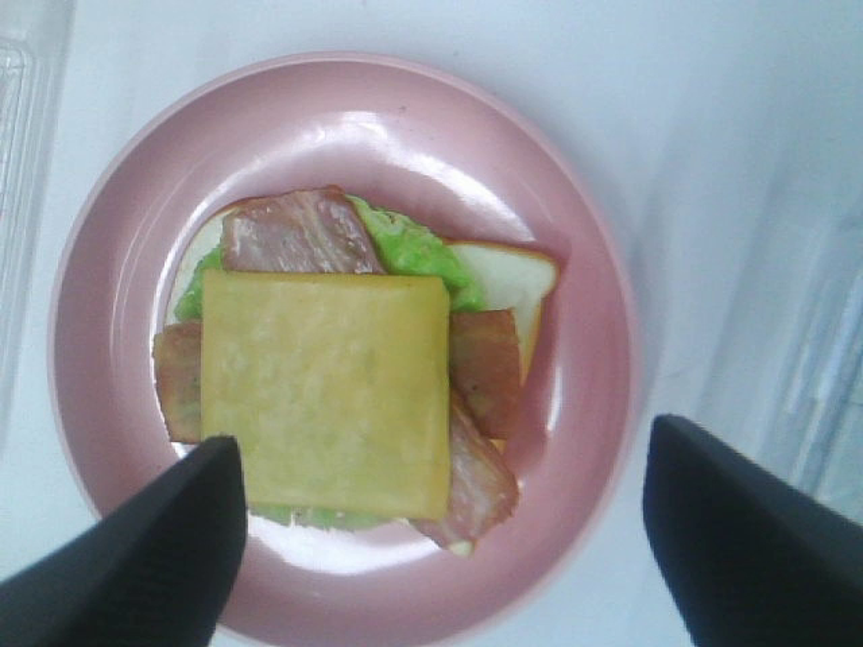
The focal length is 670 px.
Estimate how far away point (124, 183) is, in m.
0.239
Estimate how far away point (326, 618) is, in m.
0.251
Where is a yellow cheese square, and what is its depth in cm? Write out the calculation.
Pixel: (325, 378)
Edges: (202, 390), (448, 397)
Size in pixels = sqrt((448 - 202)^2 + (397 - 390)^2) = 246 px
True size: about 8.5 cm
Distance from the camera = focal length * true size / size in pixels = 670 * 8.5 / 246 = 23.2 cm
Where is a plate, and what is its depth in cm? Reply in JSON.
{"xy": [406, 135], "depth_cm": 23.9}
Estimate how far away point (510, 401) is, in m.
0.214
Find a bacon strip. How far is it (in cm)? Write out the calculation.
Pixel: (298, 229)
Edges: (223, 229), (364, 229)
Size in pixels = 364 - 223 = 141 px
True size: about 4.9 cm
Distance from the camera = focal length * true size / size in pixels = 670 * 4.9 / 141 = 23.3 cm
